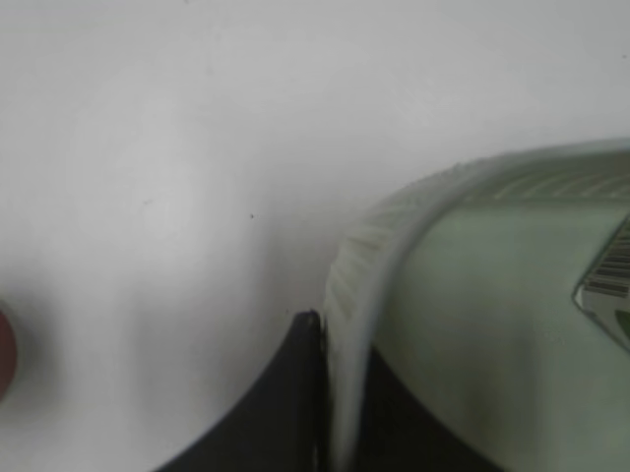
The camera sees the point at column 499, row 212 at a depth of 0.189m.
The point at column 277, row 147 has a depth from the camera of 0.204m.
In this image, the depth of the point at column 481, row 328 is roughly 0.189m.
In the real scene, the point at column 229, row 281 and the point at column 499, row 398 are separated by 0.117m, point to point.
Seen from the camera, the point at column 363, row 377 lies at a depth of 0.088m.
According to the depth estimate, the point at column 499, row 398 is 0.190m from the camera.
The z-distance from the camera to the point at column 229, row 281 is 0.204m.
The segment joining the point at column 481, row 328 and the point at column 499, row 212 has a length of 0.046m.
